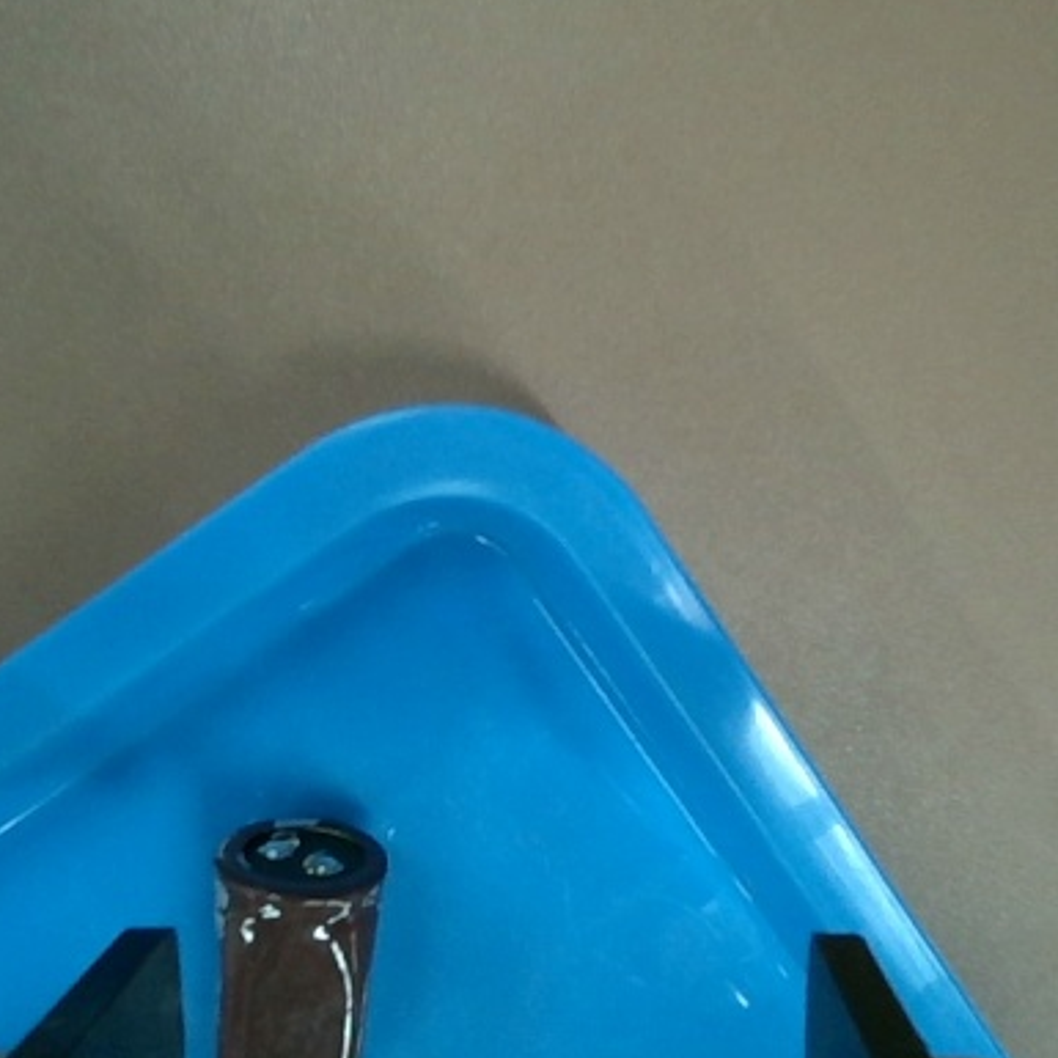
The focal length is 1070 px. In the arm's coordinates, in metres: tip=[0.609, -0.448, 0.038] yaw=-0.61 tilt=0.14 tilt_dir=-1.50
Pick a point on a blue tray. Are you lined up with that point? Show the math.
Blue tray: at (432, 638)
Going straight down, the gripper lands at: (487, 872)
Gap right in the image ≈ -0.008 m
Gap up in the image ≈ 0.047 m
Image right, in the arm's axes = (cos(yaw), sin(yaw)) = (cos(-0.61), sin(-0.61)) = (0.820, -0.573)
Image up, in the arm's axes = (-sin(yaw), cos(yaw)) = (0.573, 0.820)
Move = gap right * image right + gap up * image up = -0.008 * (0.820, -0.573) + 0.047 * (0.573, 0.820) = (0.020, 0.043) m
Target = tip + move = (0.609, -0.448) + (0.020, 0.043) = (0.629, -0.405) m
Length of the move = sqrt(0.020^2 + 0.043^2) = 0.047 m
Lined up (within 0.02 m)? 0.047 >= 0.02, so no
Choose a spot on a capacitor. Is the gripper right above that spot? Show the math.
Capacitor: at (298, 880)
Going straight down, the gripper lands at: (487, 872)
Gap right in the image ≈ -0.032 m
Gap up in the image ≈ 0.011 m
Image right, in the arm's axes = (cos(yaw), sin(yaw)) = (cos(-0.61), sin(-0.61)) = (0.820, -0.573)
Image up, in the arm's axes = (-sin(yaw), cos(yaw)) = (0.573, 0.820)
Move = gap right * image right + gap up * image up = -0.032 * (0.820, -0.573) + 0.011 * (0.573, 0.820) = (-0.020, 0.027) m
Target = tip + move = (0.609, -0.448) + (-0.020, 0.027) = (0.589, -0.421) m
Length of the move = sqrt((-0.020)^2 + 0.027^2) = 0.034 m
Lined up (within 0.02 m)? 0.034 >= 0.02, so no
